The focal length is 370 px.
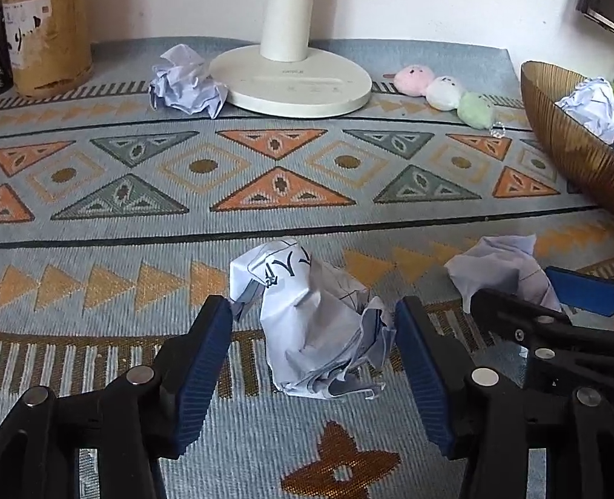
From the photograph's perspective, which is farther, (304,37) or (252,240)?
(304,37)

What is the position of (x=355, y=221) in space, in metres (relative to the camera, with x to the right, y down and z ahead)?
(0.028, -0.016, 0.212)

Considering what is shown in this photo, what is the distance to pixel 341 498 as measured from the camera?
11.3 cm

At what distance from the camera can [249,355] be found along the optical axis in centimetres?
14.9

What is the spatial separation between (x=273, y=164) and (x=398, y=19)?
0.301 m

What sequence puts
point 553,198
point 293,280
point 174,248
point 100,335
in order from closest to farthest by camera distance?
point 293,280, point 100,335, point 174,248, point 553,198

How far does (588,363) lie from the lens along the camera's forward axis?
0.086 meters

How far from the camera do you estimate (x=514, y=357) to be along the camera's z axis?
0.159 m

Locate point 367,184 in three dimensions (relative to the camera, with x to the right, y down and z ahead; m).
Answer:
(0.039, -0.042, 0.238)

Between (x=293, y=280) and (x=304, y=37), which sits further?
(x=304, y=37)

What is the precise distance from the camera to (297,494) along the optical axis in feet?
0.369

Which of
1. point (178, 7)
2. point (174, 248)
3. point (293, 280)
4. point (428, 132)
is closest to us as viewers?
point (293, 280)

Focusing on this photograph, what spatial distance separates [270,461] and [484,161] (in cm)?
27.4

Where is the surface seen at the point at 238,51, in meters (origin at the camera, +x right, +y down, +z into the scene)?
(-0.070, -0.199, 0.336)

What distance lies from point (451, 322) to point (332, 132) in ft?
0.568

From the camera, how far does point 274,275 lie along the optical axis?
101mm

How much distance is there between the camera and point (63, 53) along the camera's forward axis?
0.843 feet

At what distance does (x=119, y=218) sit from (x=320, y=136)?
0.157 meters

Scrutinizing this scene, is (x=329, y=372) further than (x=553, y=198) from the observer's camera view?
No

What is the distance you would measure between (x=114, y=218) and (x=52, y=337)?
0.079 metres

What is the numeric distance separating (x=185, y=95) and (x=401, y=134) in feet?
0.577

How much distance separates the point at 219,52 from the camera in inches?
14.08

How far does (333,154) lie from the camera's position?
10.12 inches
